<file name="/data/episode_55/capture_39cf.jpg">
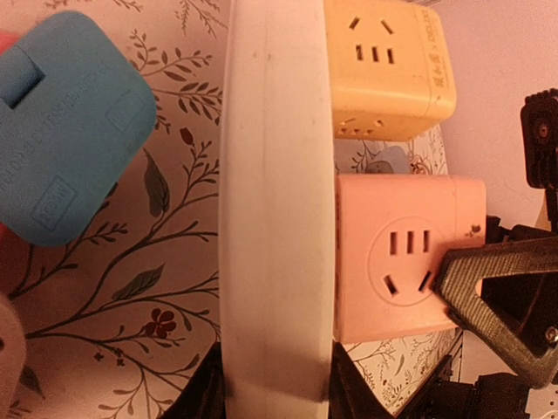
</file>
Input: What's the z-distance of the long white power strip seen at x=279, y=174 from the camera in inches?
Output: Close to 2.9 inches.
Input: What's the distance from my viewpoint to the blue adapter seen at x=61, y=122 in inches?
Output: About 2.7 inches.
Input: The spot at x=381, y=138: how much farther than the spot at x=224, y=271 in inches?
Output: The spot at x=381, y=138 is 2.3 inches farther back.
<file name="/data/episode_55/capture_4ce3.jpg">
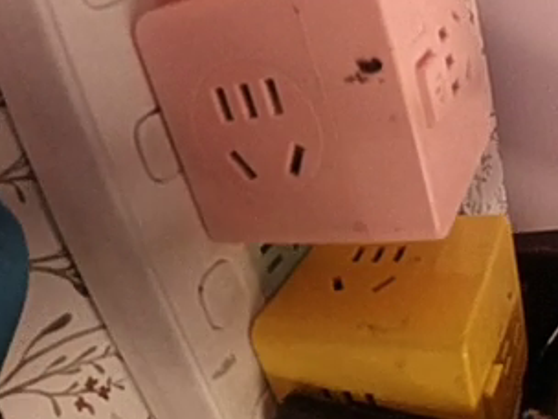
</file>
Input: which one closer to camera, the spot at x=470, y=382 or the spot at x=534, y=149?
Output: The spot at x=470, y=382 is closer.
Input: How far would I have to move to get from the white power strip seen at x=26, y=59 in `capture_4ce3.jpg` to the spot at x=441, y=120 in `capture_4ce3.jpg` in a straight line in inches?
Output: Estimated: 3.5 inches.
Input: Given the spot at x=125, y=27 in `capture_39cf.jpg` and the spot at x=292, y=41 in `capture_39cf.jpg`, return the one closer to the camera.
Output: That would be the spot at x=292, y=41 in `capture_39cf.jpg`.
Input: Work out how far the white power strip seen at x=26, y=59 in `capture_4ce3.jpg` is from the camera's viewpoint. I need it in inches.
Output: Approximately 4.8 inches.
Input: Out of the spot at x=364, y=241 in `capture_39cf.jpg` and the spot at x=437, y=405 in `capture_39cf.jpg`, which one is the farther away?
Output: That would be the spot at x=437, y=405 in `capture_39cf.jpg`.
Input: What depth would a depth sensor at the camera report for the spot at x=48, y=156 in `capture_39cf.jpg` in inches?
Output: About 2.6 inches from the camera.
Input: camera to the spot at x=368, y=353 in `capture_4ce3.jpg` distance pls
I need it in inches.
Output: Around 5.9 inches.
